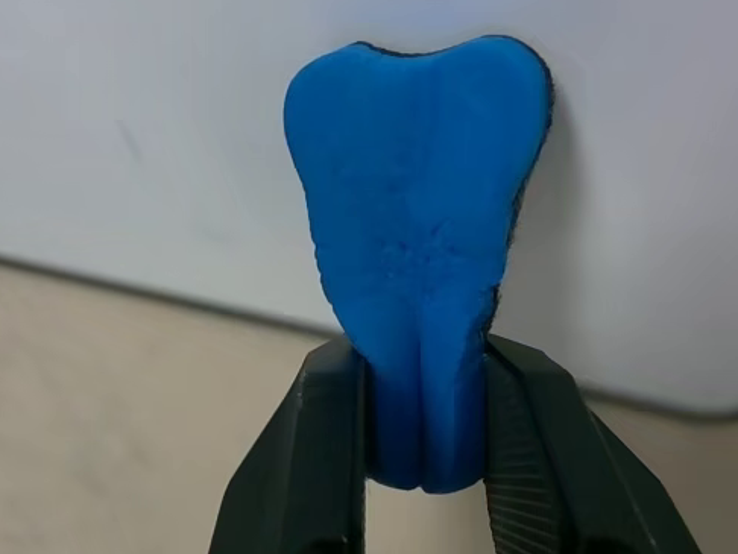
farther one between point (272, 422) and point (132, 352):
point (132, 352)
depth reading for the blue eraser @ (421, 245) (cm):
8.8
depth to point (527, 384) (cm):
7.8
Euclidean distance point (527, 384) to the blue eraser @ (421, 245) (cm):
2.5
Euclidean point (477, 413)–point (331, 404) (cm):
2.3
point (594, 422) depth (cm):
7.2
